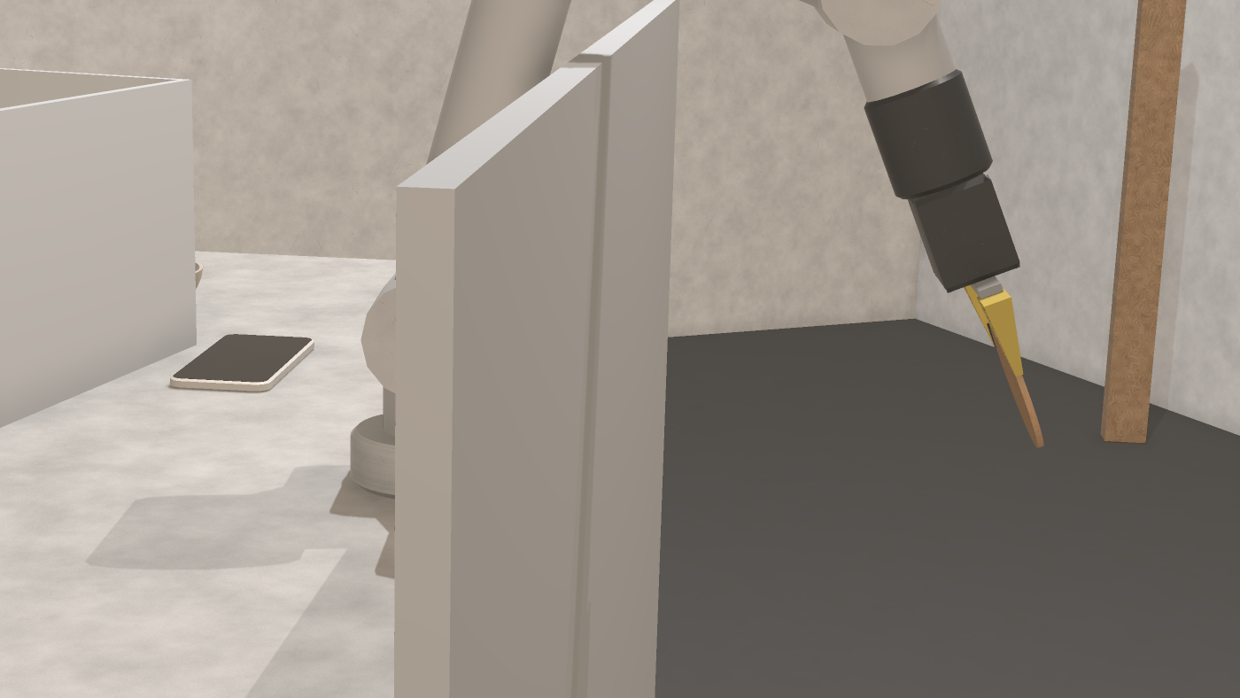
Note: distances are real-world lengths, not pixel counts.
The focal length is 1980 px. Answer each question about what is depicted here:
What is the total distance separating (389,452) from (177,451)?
184mm

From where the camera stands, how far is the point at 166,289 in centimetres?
159.5

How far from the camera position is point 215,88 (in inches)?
186.08

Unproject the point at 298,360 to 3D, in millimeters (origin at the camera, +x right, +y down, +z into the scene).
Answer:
(-259, 10, 1596)

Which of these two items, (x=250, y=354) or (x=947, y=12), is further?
(x=947, y=12)

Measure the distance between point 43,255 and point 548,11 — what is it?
1.473ft

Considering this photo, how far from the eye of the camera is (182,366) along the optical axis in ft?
5.175

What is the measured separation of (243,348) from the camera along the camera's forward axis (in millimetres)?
1608

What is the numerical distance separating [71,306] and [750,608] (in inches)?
80.99

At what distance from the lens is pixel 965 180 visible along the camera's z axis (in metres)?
1.226

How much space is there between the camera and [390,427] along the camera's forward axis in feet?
4.162

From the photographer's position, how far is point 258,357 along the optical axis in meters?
1.579

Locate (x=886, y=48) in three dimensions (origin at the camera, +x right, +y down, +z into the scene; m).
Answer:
(0.163, -0.184, 1.214)

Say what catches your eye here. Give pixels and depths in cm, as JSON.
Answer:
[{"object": "phone", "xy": [243, 363], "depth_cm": 155.7}]

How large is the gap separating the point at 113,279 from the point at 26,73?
0.235 metres

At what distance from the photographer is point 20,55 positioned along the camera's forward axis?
451.9cm

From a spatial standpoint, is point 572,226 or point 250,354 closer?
point 572,226

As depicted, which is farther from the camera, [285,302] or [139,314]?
[285,302]
